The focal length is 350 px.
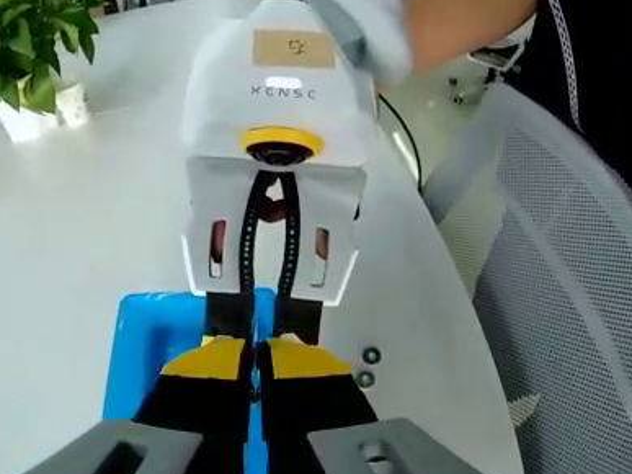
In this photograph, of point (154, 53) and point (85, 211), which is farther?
point (154, 53)

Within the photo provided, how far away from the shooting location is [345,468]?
51 mm

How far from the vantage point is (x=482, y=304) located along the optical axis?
0.343 m

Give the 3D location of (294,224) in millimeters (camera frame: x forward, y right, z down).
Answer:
(156, -10, -6)

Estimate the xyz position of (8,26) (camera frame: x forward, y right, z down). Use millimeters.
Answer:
(273, -433, -291)

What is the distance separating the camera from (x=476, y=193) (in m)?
0.367

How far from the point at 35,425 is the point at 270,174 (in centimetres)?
29.2

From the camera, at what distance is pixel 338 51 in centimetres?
9.6

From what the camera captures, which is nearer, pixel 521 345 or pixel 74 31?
pixel 521 345

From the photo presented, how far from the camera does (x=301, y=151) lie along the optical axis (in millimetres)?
107

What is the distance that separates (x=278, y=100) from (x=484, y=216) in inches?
13.19

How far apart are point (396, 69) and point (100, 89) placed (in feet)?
2.403

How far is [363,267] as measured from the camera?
333mm

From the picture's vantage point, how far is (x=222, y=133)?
10.1 centimetres

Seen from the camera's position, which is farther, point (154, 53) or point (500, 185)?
point (154, 53)

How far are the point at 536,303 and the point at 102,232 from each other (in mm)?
466

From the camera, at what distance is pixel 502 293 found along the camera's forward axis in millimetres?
323

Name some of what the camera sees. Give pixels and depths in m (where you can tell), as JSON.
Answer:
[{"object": "white mesh chair", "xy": [606, 283]}, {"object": "container", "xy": [141, 355], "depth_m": 0.242}]
